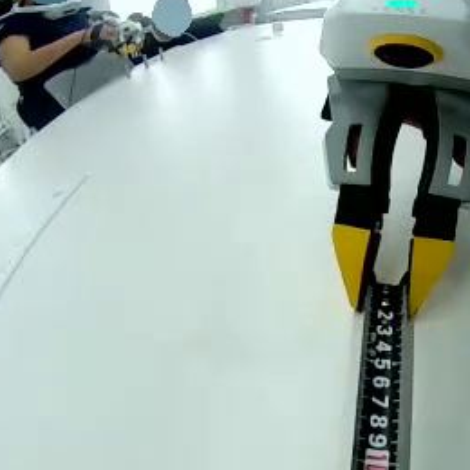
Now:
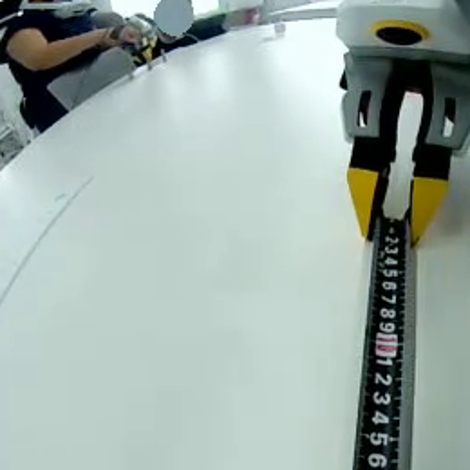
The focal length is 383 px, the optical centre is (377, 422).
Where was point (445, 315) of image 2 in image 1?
[441, 318]
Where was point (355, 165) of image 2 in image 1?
moved
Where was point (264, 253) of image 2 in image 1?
[261, 257]
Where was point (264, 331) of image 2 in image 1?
[262, 335]
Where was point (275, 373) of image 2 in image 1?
[273, 376]
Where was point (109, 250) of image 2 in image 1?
[106, 252]
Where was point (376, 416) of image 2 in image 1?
[373, 419]
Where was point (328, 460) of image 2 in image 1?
[325, 462]
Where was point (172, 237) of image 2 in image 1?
[169, 240]
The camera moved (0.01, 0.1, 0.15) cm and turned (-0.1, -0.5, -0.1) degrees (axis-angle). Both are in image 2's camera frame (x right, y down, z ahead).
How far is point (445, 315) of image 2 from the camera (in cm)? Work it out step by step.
Same point in image 1: (441, 318)
Lens distortion: small
Without the rotation = (441, 318) rotated by (0.1, 0.5, 0.1) degrees = (445, 317)
Parallax in y = 317 − 315 = 2 px, too small to triangulate
Depth by eye ≈ 21.9 cm
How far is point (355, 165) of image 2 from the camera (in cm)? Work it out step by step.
Same point in image 1: it moved, so can't triangulate
Depth by eye ≈ 20.4 cm
